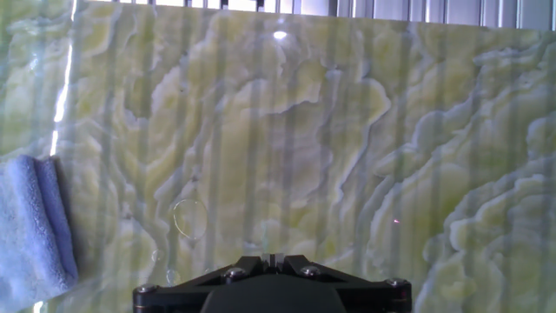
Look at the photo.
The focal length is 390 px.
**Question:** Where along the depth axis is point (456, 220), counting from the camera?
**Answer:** The range from the camera to point (456, 220) is 43 centimetres.

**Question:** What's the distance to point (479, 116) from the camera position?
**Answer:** Measured from the camera, point (479, 116) is 43 centimetres away.

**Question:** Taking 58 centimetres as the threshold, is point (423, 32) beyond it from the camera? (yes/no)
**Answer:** No.

